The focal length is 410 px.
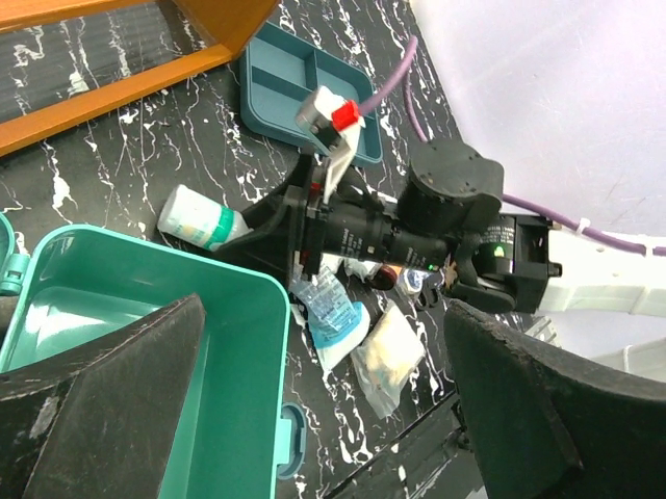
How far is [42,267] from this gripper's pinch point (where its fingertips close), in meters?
0.183

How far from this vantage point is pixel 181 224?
35.4 centimetres

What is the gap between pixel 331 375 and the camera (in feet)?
1.479

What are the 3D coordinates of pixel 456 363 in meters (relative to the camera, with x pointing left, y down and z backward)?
(-0.042, 0.036, -0.132)

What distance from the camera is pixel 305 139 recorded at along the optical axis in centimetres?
49.4

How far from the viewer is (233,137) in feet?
1.506

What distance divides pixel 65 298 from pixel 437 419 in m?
0.460

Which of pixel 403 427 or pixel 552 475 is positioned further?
pixel 403 427

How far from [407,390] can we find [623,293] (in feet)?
0.933

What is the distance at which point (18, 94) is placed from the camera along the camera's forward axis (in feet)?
1.082

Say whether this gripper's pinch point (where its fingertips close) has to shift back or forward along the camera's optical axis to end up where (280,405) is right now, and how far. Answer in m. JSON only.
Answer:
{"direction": "forward", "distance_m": 0.115}

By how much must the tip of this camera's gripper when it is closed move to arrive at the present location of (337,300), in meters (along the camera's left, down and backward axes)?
(-0.015, 0.032, -0.282)

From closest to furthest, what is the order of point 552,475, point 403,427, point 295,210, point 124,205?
point 552,475 → point 295,210 → point 124,205 → point 403,427

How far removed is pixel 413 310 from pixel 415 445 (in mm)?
173

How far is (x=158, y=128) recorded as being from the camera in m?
0.404

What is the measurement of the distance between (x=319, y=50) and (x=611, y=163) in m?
0.525

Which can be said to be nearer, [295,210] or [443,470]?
[295,210]

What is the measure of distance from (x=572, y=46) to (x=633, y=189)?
26.8 cm

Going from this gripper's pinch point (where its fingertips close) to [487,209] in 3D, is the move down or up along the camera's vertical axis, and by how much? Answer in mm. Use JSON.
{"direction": "up", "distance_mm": 49}

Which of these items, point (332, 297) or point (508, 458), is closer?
point (508, 458)

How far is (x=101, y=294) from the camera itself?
1.067 ft

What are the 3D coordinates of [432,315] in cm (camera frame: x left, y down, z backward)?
(-15.5, 9.2, -59.4)

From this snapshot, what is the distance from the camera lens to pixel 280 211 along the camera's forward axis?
0.311 m

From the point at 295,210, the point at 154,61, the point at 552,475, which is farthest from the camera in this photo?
the point at 154,61

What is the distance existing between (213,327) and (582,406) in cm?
33.6

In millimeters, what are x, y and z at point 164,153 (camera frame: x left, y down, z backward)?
(158, -98, -400)

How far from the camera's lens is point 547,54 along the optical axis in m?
0.726
